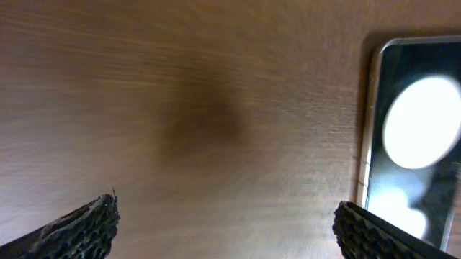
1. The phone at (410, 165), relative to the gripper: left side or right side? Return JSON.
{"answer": "right"}
